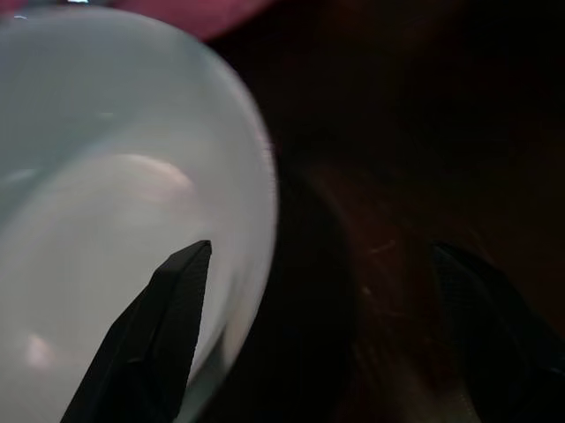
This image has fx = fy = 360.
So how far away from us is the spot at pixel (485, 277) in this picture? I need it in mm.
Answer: It's 83 mm away.
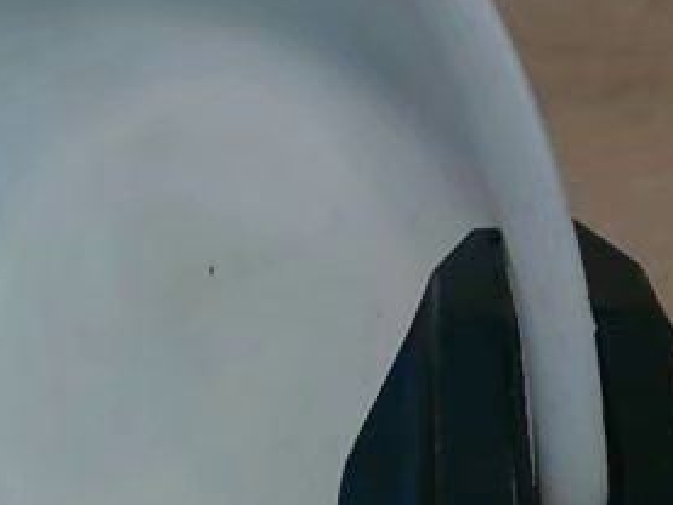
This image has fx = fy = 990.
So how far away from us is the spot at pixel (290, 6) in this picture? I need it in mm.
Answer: It's 110 mm away.
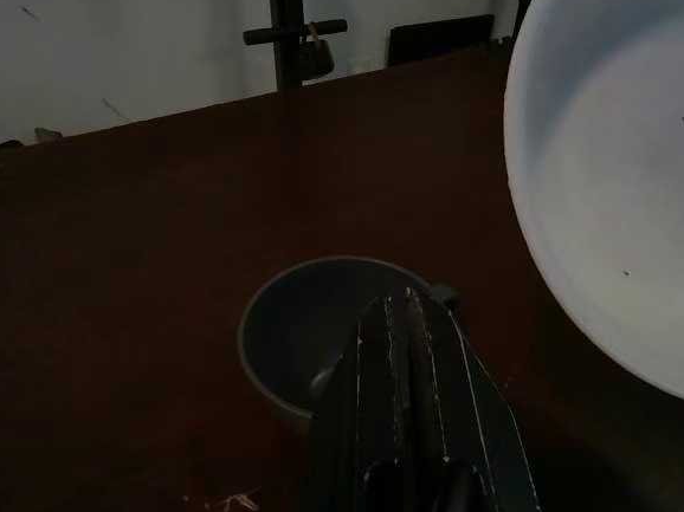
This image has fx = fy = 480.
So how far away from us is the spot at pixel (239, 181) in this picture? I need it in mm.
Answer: It's 416 mm away.
